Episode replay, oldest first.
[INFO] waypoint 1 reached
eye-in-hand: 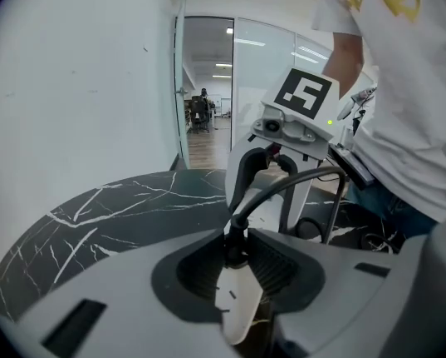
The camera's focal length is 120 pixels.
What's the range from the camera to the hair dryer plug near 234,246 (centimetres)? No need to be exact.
The depth is 10 centimetres.
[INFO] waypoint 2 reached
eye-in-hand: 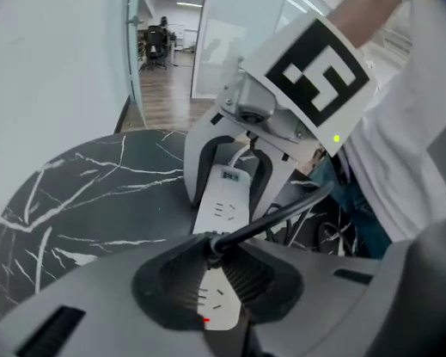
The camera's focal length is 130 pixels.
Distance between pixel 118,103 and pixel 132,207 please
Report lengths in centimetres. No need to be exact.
The distance is about 160 centimetres.
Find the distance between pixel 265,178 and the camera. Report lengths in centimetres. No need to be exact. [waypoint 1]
Roughly 25 centimetres.
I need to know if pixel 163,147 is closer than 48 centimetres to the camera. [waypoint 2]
yep
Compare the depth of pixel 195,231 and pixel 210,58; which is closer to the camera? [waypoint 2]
Going with pixel 195,231.
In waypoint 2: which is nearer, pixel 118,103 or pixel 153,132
Pixel 153,132 sits closer.
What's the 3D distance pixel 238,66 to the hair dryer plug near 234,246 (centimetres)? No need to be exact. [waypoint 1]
About 203 centimetres, straight-line.
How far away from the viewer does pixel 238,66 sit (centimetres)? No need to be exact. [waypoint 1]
That's 133 centimetres.
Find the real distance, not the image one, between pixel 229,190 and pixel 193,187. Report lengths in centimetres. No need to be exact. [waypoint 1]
Just about 10 centimetres.
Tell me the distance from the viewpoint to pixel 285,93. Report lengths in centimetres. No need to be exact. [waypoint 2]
Looks like 6 centimetres.
